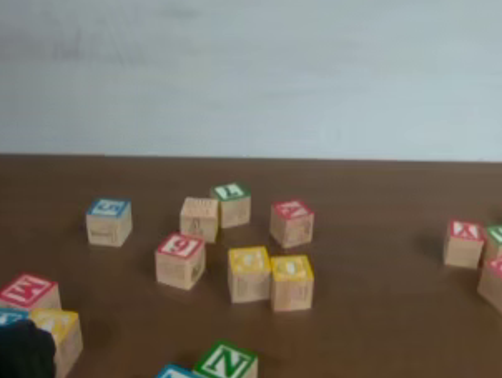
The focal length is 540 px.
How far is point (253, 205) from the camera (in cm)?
55.9
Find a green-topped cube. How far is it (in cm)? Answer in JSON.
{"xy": [226, 365], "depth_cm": 33.0}
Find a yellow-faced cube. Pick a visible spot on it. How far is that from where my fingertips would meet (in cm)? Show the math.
Where the fingertips would meet: at (312, 347), depth ≈ 9.5 cm
Yellow-faced cube: at (248, 260), depth ≈ 42.6 cm
Ahead = object depth − fingertip depth = 42.6 − 9.5 = 33.1 cm
Right of the fingertips ≈ -5.3 cm
Down from the fingertips ≈ 4.9 cm
Distance = √(ahead² + right² + down²) = √(33.1² + (-5.3)² + 4.9²) = 33.9 cm
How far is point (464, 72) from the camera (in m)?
0.65
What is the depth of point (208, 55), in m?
0.60
